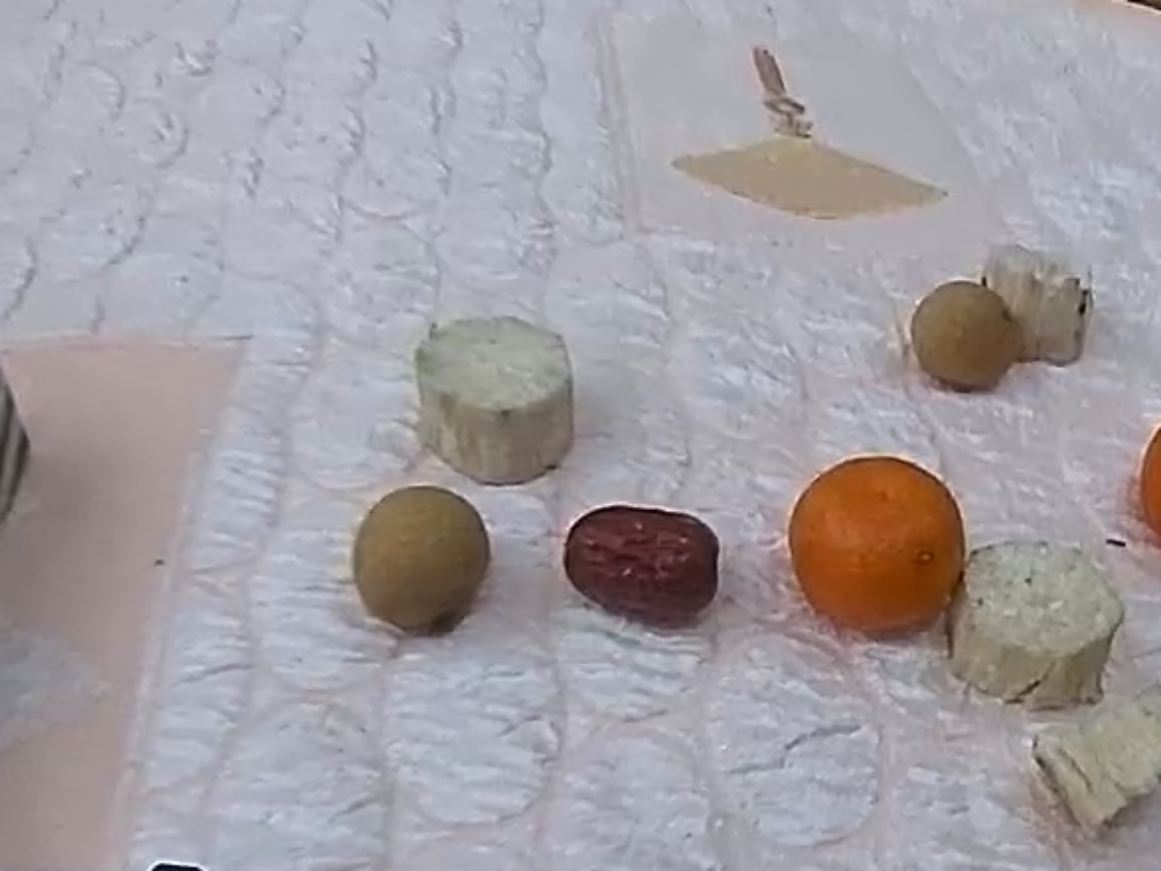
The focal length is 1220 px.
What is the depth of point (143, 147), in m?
0.31
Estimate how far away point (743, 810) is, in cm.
19.8
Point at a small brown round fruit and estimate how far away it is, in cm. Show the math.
Pixel: (425, 552)
Opposite edges: (387, 622), (452, 491)
Span in the image = √((452 - 387)² + (622 - 491)²) = 146 px
Real span ≈ 2.6 cm
Depth = focal length · real span / span in the image = 1220 · 2.6 / 146 = 21.7 cm
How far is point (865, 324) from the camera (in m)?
0.29
